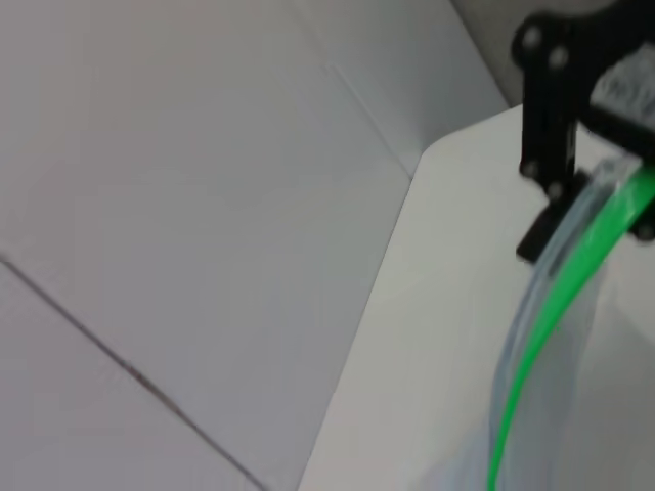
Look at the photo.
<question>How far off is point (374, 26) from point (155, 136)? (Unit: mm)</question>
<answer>367 millimeters</answer>
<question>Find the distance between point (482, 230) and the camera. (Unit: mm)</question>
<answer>553 millimeters</answer>
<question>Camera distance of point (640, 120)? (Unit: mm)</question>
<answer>163 millimeters</answer>
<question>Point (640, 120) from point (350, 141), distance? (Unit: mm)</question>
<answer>462 millimeters</answer>
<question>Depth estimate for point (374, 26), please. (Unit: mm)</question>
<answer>704 millimeters</answer>
